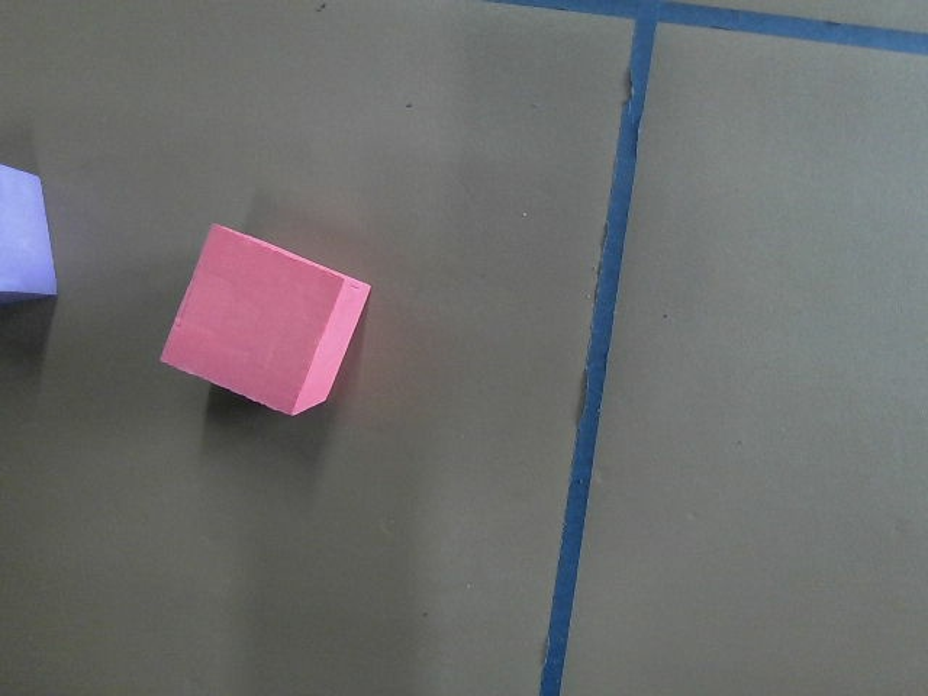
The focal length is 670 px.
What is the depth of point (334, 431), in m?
0.336
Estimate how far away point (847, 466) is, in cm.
32.9
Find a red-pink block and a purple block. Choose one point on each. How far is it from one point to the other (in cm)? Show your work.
Red-pink block: at (266, 322), depth ~ 27.4 cm
Purple block: at (26, 267), depth ~ 31.6 cm
Offset across the image ~ 12.9 cm
Depth offset = 31.6 - 27.4 = 4.2 cm
Distance = sqrt(offset across the image**2 + depth offset**2) = sqrt(12.9**2 + 4.2**2) = 13.6 cm
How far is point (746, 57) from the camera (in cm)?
32.4
